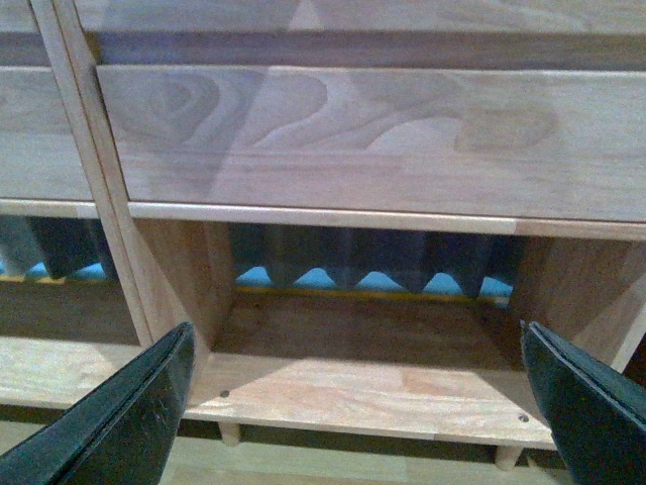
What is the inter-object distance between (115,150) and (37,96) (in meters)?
0.08

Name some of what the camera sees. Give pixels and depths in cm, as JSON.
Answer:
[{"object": "bottom board", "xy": [384, 395], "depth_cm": 63.0}]

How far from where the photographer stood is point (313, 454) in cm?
69.7

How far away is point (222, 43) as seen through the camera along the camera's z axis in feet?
1.10

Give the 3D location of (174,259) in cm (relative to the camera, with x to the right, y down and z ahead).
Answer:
(-19.6, 1.6, 53.0)

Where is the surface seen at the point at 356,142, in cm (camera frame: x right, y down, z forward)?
(3.0, -9.2, 35.8)

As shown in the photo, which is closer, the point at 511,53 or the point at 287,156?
the point at 511,53

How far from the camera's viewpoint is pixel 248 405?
61.5 cm

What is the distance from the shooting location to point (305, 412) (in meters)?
0.60

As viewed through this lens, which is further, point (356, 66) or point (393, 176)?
point (393, 176)

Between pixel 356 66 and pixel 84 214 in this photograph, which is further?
pixel 84 214

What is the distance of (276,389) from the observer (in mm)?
642

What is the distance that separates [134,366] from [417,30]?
1.026ft

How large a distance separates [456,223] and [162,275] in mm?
355

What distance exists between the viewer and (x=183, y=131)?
0.37 metres

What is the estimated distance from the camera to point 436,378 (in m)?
0.66

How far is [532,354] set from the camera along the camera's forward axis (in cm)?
9.7

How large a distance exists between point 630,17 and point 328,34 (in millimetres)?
219
